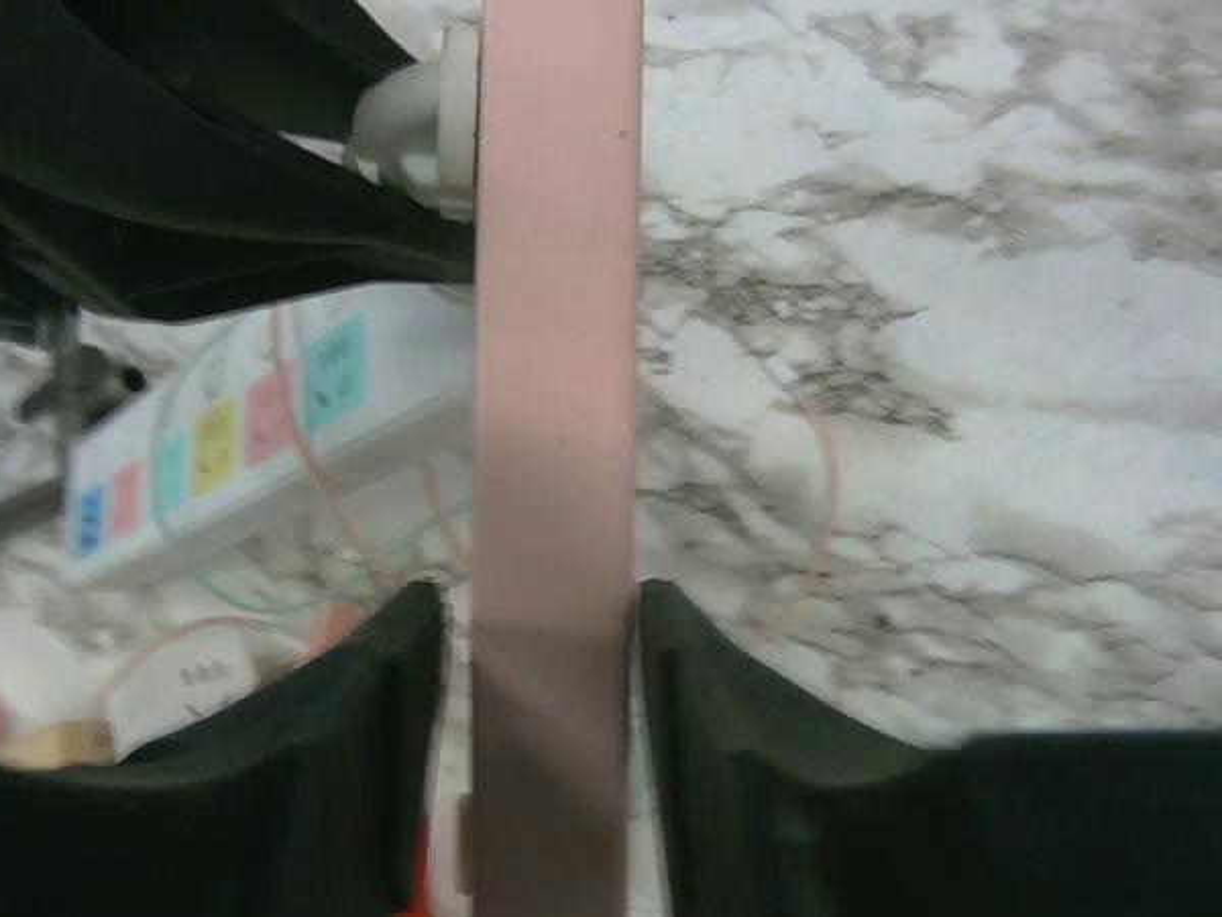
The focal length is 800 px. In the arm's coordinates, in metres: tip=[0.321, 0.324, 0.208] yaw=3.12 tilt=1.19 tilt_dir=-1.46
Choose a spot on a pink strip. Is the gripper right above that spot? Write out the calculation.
Pink strip: pixel (563, 62)
Going straight down, the gripper lands at: (543, 599)
Offset right in the picture ~ 0.018 m
Offset up in the picture ~ 0.081 m
Picture right, in the arm's axes = (cos(yaw), sin(yaw)) = (cos(3.12), sin(3.12)) = (-1.000, 0.022)
Picture up, in the arm's axes = (-sin(yaw), cos(yaw)) = (-0.022, -1.000)
Move = offset right * picture right + offset up * picture up = 0.018 * (-1.000, 0.022) + 0.081 * (-0.022, -1.000) = (-0.020, -0.081) m
New position = tip + move = (0.321, 0.324) + (-0.020, -0.081) = (0.301, 0.243) m
Length of the move = sqrt((-0.020)**2 + (-0.081)**2) = 0.083 m
Lined up (within 0.02 m)? 0.083 >= 0.02, so no
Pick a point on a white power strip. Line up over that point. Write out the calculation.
White power strip: pixel (377, 355)
Going straight down, the gripper lands at: (543, 599)
Offset right in the picture ~ -0.071 m
Offset up in the picture ~ 0.084 m
Picture right, in the arm's axes = (cos(yaw), sin(yaw)) = (cos(3.12), sin(3.12)) = (-1.000, 0.022)
Picture up, in the arm's axes = (-sin(yaw), cos(yaw)) = (-0.022, -1.000)
Move = offset right * picture right + offset up * picture up = -0.071 * (-1.000, 0.022) + 0.084 * (-0.022, -1.000) = (0.069, -0.086) m
New position = tip + move = (0.321, 0.324) + (0.069, -0.086) = (0.390, 0.238) m
Length of the move = sqrt(0.069**2 + (-0.086)**2) = 0.110 m
Lined up before moving (within 0.02 m)? 0.110 >= 0.02, so no
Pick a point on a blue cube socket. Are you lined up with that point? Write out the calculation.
Blue cube socket: pixel (332, 357)
Going straight down, the gripper lands at: (543, 599)
Offset right in the picture ~ -0.094 m
Offset up in the picture ~ 0.092 m
Picture right, in the arm's axes = (cos(yaw), sin(yaw)) = (cos(3.12), sin(3.12)) = (-1.000, 0.022)
Picture up, in the arm's axes = (-sin(yaw), cos(yaw)) = (-0.022, -1.000)
Move = offset right * picture right + offset up * picture up = -0.094 * (-1.000, 0.022) + 0.092 * (-0.022, -1.000) = (0.092, -0.094) m
New position = tip + move = (0.321, 0.324) + (0.092, -0.094) = (0.413, 0.230) m
Length of the move = sqrt(0.092**2 + (-0.094)**2) = 0.132 m
Lined up (within 0.02 m)? 0.132 >= 0.02, so no
